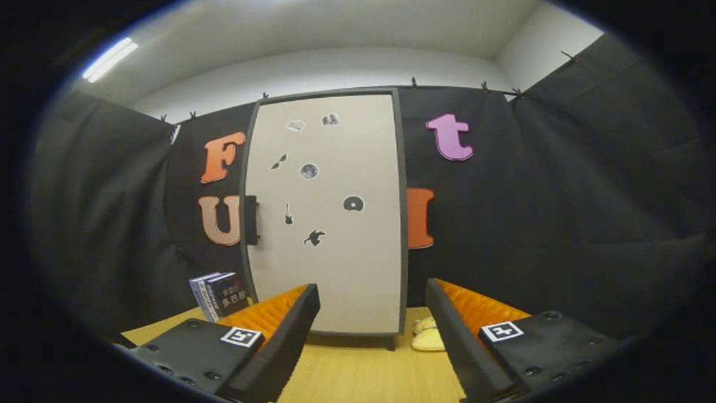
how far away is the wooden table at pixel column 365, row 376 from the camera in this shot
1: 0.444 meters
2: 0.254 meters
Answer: 1: 0.444 meters
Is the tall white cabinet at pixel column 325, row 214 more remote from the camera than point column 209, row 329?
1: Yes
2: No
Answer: 1: Yes
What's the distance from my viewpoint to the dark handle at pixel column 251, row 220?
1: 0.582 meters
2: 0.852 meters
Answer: 1: 0.582 meters
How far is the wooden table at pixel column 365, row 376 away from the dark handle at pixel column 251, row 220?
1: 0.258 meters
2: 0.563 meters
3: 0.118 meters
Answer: 2: 0.563 meters
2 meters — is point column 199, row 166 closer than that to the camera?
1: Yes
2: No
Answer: 1: Yes
